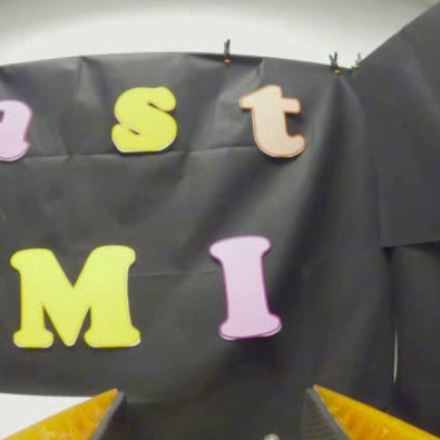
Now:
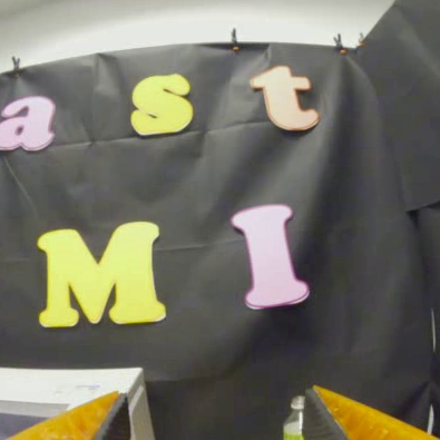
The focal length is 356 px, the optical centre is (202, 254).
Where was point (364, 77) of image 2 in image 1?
[356, 101]
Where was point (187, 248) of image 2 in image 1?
[163, 275]
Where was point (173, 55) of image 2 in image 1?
[160, 63]
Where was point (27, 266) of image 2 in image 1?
out of view
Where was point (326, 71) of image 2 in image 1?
[318, 93]
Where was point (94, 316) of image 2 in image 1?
[68, 339]
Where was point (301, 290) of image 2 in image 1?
[273, 323]
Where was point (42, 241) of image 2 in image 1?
[15, 259]
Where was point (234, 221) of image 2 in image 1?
[212, 250]
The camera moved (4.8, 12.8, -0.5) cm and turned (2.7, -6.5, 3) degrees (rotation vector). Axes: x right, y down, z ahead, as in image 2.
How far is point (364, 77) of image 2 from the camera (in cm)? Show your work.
Same point in image 1: (356, 101)
Lens distortion: too large to triangulate
Depth by eye ~ 100.6 cm
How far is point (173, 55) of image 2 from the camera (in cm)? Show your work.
Same point in image 1: (160, 63)
Lens distortion: too large to triangulate
Depth by eye ~ 105.7 cm
